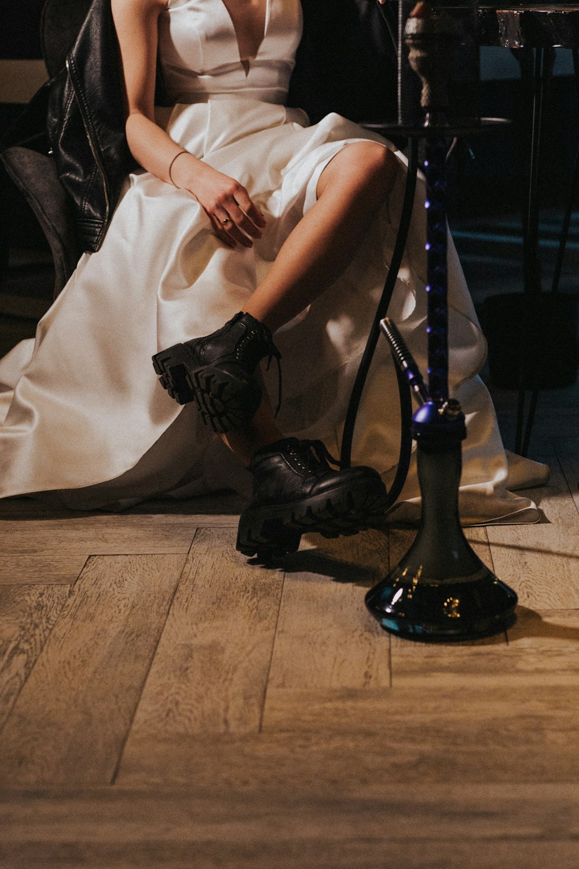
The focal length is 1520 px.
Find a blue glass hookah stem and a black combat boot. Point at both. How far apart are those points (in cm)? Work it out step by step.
Blue glass hookah stem: at (438, 265), depth ~ 180.3 cm
Black combat boot: at (304, 499), depth ~ 198.9 cm
Difference across the image ~ 32.4 cm
Depth difference = 198.9 - 180.3 = 18.6 cm
Total distance = sqrt(difference across the image**2 + depth difference**2) = sqrt(32.4**2 + 18.6**2) = 37.4 cm
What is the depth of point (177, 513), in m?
2.305
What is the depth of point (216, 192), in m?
2.221
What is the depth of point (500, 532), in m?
2.178
